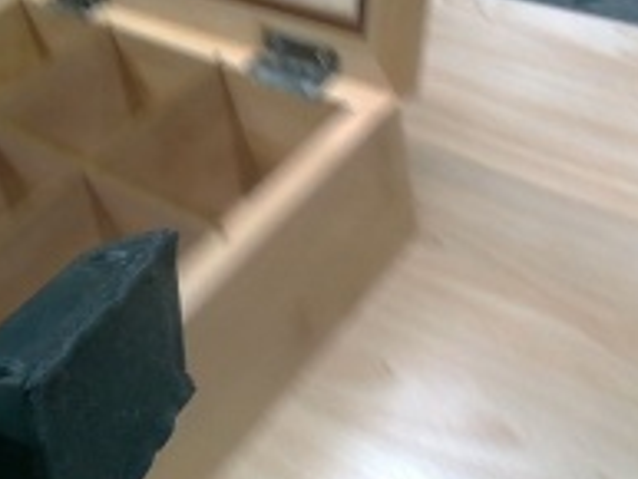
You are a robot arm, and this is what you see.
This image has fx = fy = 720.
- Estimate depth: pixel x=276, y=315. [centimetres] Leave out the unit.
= 24.7
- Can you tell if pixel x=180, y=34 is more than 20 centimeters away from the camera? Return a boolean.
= True
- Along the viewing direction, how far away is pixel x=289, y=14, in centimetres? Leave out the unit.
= 28.7
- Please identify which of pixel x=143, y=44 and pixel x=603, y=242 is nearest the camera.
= pixel x=603, y=242
